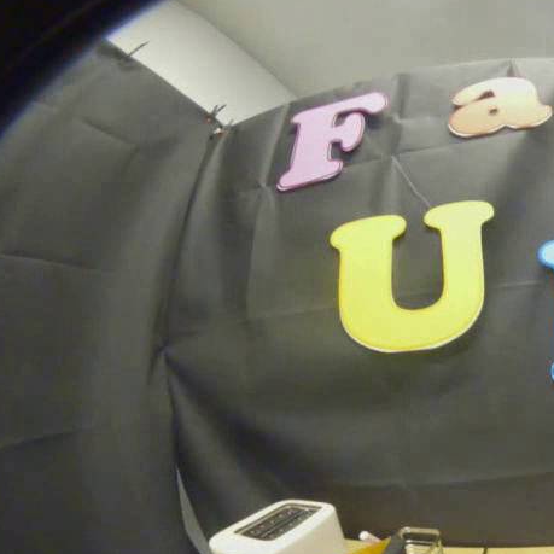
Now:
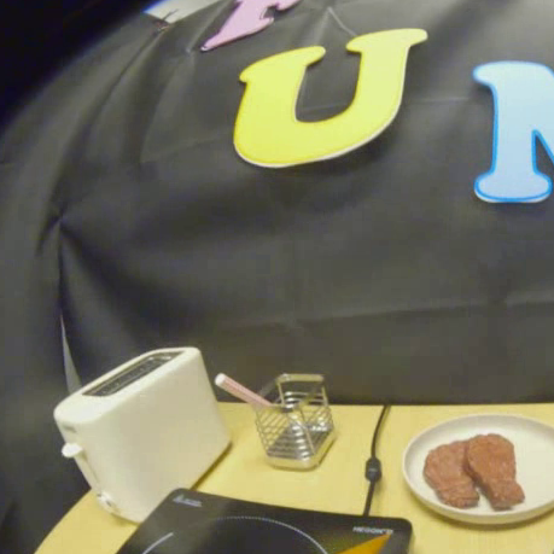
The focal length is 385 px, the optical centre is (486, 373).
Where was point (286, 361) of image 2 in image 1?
[403, 515]
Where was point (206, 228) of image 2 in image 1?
[323, 395]
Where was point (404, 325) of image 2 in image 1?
[501, 485]
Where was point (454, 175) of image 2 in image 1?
[533, 358]
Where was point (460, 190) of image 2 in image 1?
[539, 373]
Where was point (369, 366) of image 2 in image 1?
[472, 520]
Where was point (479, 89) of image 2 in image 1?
[545, 271]
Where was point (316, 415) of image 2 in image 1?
out of view
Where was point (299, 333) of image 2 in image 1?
[411, 490]
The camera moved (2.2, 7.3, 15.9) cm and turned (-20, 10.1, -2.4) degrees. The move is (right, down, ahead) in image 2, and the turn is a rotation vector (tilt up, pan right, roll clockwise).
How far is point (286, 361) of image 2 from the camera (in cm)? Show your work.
Same point in image 1: (403, 515)
Lens distortion: too large to triangulate
Estimated depth ≈ 60.6 cm
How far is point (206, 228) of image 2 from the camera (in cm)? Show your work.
Same point in image 1: (323, 395)
Lens distortion: too large to triangulate
Estimated depth ≈ 48.7 cm
